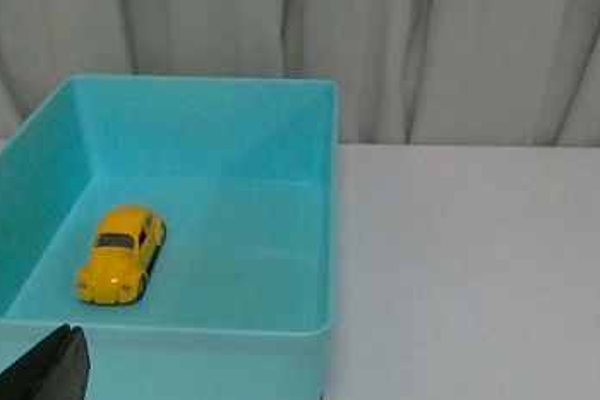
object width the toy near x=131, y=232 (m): 0.042
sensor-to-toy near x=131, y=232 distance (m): 0.487
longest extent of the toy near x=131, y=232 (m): 0.079
